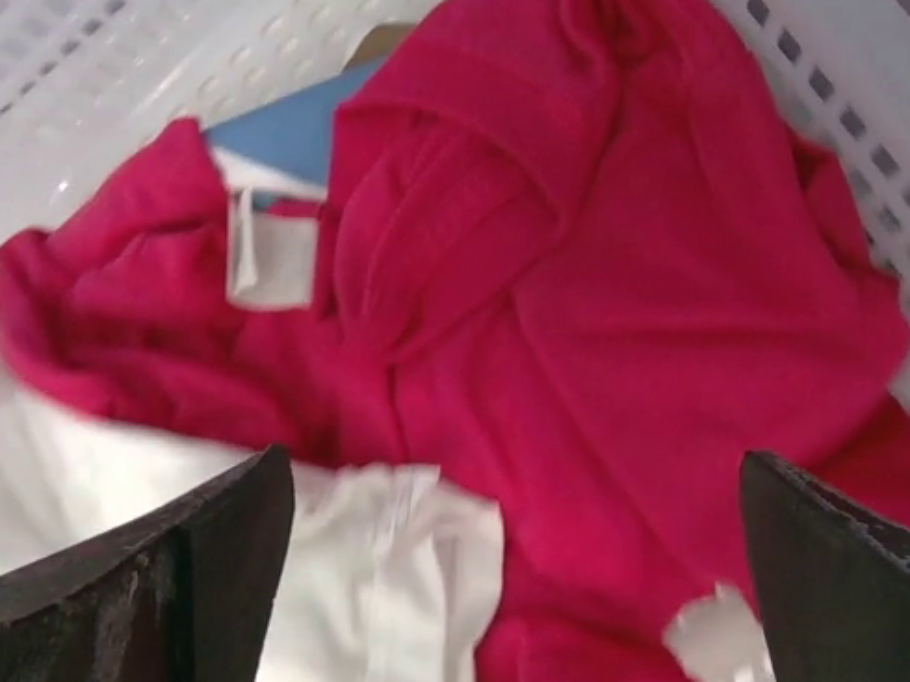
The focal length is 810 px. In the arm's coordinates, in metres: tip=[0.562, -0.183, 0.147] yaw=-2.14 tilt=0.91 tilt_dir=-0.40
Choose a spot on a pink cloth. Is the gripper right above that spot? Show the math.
Pink cloth: pixel (602, 314)
Where the gripper would land: (565, 440)
Gap right in the image: about 0.010 m
Gap up in the image: about 0.031 m
Image right, in the arm's axes = (cos(yaw), sin(yaw)) = (cos(-2.14), sin(-2.14)) = (-0.539, -0.842)
Image up, in the arm's axes = (-sin(yaw), cos(yaw)) = (0.842, -0.539)
Move = gap right * image right + gap up * image up = 0.010 * (-0.539, -0.842) + 0.031 * (0.842, -0.539) = (0.021, -0.025) m
New position = tip + move = (0.562, -0.183) + (0.021, -0.025) = (0.583, -0.208) m
Length of the move = sqrt(0.021^2 + (-0.025)^2) = 0.033 m
Lined up (within 0.02 m)? 0.033 >= 0.02, so no
